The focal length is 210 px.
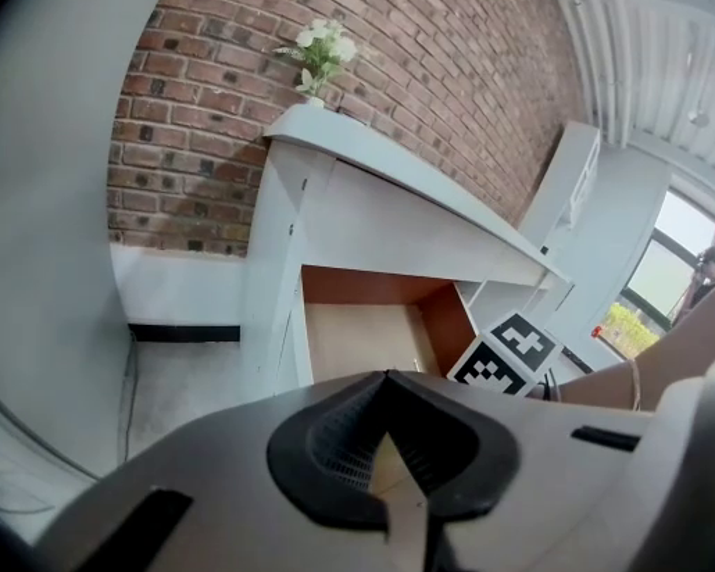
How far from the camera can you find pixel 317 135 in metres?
0.06

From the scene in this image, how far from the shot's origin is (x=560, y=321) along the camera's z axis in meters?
1.74

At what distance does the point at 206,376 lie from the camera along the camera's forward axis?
67.8cm

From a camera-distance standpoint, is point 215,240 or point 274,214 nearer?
point 274,214

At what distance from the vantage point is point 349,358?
11.49 inches

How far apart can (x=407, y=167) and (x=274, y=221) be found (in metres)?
0.16

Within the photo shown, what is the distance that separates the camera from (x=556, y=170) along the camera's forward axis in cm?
95.4

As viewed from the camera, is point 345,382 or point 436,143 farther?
point 436,143

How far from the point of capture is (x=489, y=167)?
34.06 inches

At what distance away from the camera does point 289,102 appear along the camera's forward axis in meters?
0.44

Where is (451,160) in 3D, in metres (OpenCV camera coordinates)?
(0.400, -0.548, 0.758)

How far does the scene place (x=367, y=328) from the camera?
334 millimetres

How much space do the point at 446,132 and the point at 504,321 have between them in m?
0.84

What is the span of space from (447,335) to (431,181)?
0.33 meters

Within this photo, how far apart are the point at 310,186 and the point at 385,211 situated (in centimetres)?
5.9

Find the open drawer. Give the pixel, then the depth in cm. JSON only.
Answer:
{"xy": [360, 333], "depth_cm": 32.2}

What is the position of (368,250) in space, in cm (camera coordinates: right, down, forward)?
(0.9, -2.9, 17.1)

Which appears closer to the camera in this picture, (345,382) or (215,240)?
(345,382)
